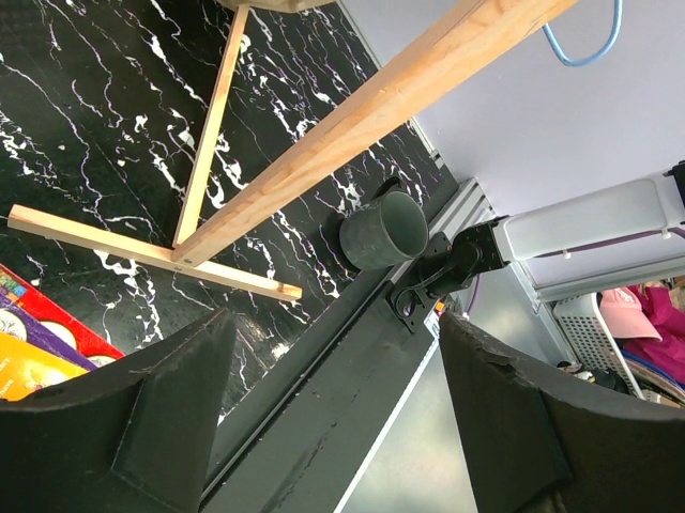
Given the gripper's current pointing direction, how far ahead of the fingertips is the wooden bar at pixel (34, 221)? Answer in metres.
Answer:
0.151 metres.
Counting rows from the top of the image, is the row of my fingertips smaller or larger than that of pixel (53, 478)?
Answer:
Smaller.
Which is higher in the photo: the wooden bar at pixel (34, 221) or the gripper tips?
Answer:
The wooden bar at pixel (34, 221).
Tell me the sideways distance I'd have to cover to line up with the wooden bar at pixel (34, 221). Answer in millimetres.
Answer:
Left by 244 millimetres.
